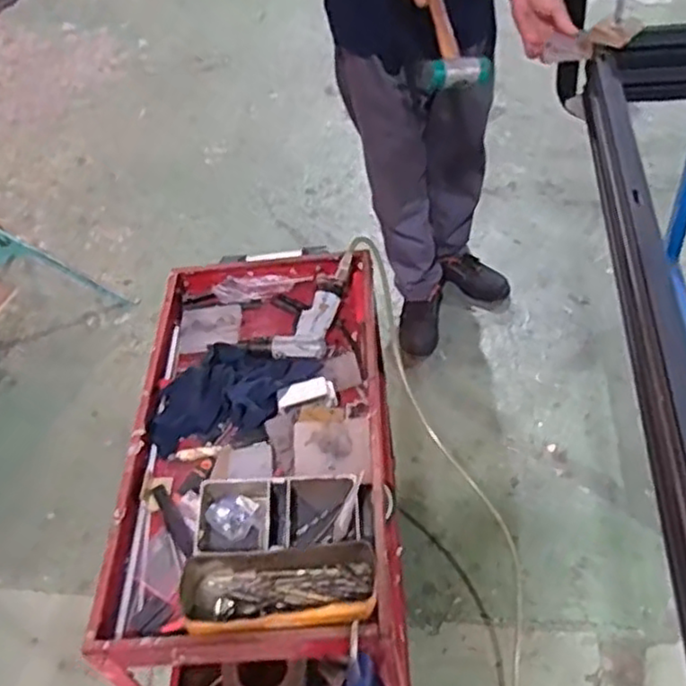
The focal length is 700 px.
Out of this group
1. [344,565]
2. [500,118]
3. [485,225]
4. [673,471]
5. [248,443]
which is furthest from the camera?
[500,118]

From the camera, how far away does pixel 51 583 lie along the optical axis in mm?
1664

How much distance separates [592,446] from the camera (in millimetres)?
1704

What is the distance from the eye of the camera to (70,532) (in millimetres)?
1739

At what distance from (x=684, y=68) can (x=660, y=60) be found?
0.05 metres

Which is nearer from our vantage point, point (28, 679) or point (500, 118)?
point (28, 679)

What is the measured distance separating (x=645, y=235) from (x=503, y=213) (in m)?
1.54

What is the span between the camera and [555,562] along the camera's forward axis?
1521 millimetres

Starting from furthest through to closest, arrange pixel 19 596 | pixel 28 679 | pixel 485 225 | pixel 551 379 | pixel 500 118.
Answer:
1. pixel 500 118
2. pixel 485 225
3. pixel 551 379
4. pixel 19 596
5. pixel 28 679

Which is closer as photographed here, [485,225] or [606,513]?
[606,513]

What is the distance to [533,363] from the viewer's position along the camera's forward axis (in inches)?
74.63

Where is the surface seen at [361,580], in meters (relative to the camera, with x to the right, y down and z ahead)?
(0.022, 0.288, 0.853)

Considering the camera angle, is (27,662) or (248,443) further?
(27,662)

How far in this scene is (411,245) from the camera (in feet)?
6.14

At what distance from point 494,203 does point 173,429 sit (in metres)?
1.64

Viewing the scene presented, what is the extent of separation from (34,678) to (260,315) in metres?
0.92

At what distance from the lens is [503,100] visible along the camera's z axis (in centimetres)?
271.5

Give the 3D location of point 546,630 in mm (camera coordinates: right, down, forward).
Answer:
(410, 580, 1415)

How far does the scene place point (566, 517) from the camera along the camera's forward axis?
1588 millimetres

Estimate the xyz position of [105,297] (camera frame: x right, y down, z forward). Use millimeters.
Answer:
(-756, -144, 2236)

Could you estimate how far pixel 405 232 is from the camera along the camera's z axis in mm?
1845

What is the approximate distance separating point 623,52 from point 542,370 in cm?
91.5

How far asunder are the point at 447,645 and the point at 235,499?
719mm
